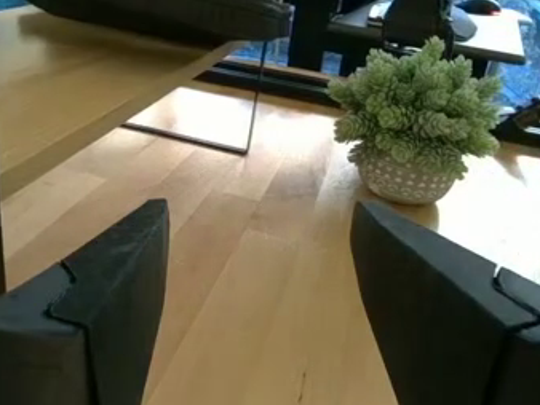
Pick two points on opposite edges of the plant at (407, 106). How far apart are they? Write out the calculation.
Actual span ~ 13.3 cm
Opposite edges: (342, 105), (497, 109)
Apparent span = sqrt((497 - 342)**2 + (109 - 105)**2) = 155 px
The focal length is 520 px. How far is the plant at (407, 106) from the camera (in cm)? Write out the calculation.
Distance from the camera = focal length * actual span / apparent span = 520 * 13.3 / 155 = 44.6 cm
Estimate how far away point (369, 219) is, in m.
0.095
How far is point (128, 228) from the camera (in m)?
0.089
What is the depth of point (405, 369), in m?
0.083
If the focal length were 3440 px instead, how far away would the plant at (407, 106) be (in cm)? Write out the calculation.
Distance from the camera = focal length * actual span / apparent span = 3440 * 13.3 / 155 = 295.2 cm
